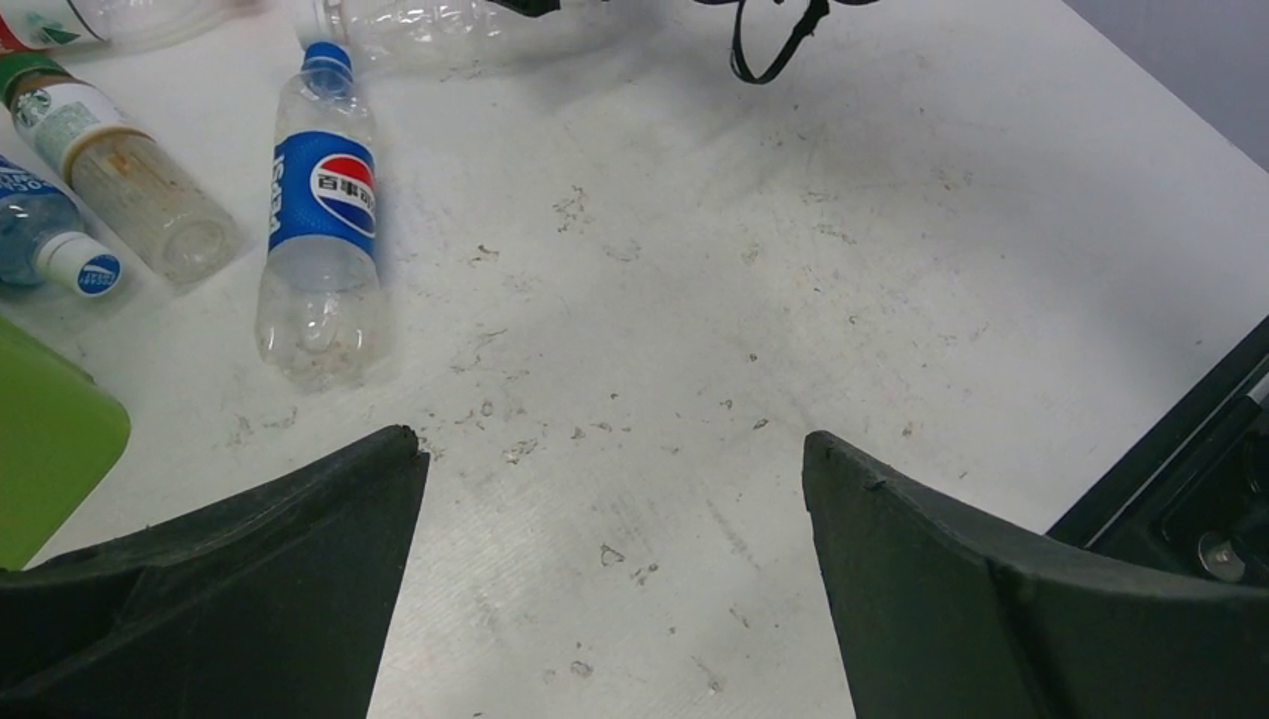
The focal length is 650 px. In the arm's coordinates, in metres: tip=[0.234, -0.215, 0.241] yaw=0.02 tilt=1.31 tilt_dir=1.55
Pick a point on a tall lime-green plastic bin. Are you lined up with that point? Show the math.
Tall lime-green plastic bin: pixel (63, 420)
Spot straight below the gripper: (568, 565)
Error right in the picture: about -0.247 m
Error up in the picture: about 0.054 m
Picture right, in the arm's axes = (cos(yaw), sin(yaw)) = (cos(0.02), sin(0.02)) = (1.000, 0.020)
Picture up, in the arm's axes = (-sin(yaw), cos(yaw)) = (-0.020, 1.000)
Move = error right * picture right + error up * picture up = -0.247 * (1.000, 0.020) + 0.054 * (-0.020, 1.000) = (-0.248, 0.049) m
Goal = tip + move = (0.234, -0.215) + (-0.248, 0.049) = (-0.014, -0.166) m
Length of the move = sqrt((-0.248)^2 + 0.049^2) = 0.253 m
Lined up (within 0.02 m)? 0.253 >= 0.02, so no
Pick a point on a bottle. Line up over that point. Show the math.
Bottle: pixel (117, 168)
Spot straight below the gripper: (568, 565)
Error right in the picture: about -0.265 m
Error up in the picture: about 0.199 m
Picture right, in the arm's axes = (cos(yaw), sin(yaw)) = (cos(0.02), sin(0.02)) = (1.000, 0.020)
Picture up, in the arm's axes = (-sin(yaw), cos(yaw)) = (-0.020, 1.000)
Move = error right * picture right + error up * picture up = -0.265 * (1.000, 0.020) + 0.199 * (-0.020, 1.000) = (-0.269, 0.194) m
Goal = tip + move = (0.234, -0.215) + (-0.269, 0.194) = (-0.035, -0.021) m
Length of the move = sqrt((-0.269)^2 + 0.194^2) = 0.332 m
Already lined up (within 0.02 m)? 0.332 >= 0.02, so no
